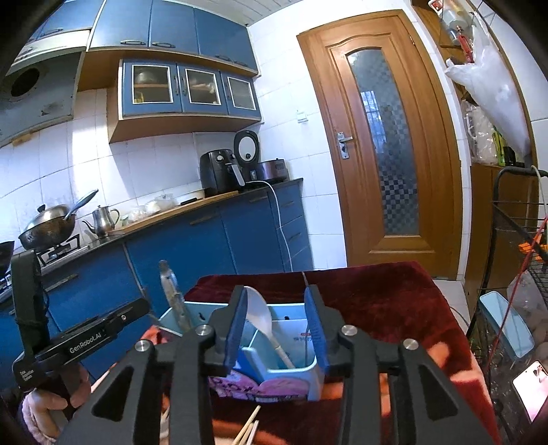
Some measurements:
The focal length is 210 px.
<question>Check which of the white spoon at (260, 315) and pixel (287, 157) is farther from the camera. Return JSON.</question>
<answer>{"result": "pixel (287, 157)"}</answer>
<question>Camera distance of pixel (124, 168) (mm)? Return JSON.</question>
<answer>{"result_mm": 958}</answer>
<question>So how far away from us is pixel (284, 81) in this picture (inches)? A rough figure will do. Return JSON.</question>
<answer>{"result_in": 49}</answer>
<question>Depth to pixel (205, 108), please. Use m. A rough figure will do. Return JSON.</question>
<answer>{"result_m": 1.05}</answer>
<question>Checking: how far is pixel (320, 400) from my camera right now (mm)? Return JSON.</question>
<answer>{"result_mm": 187}</answer>
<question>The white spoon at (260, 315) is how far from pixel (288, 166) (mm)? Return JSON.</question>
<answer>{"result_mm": 1458}</answer>
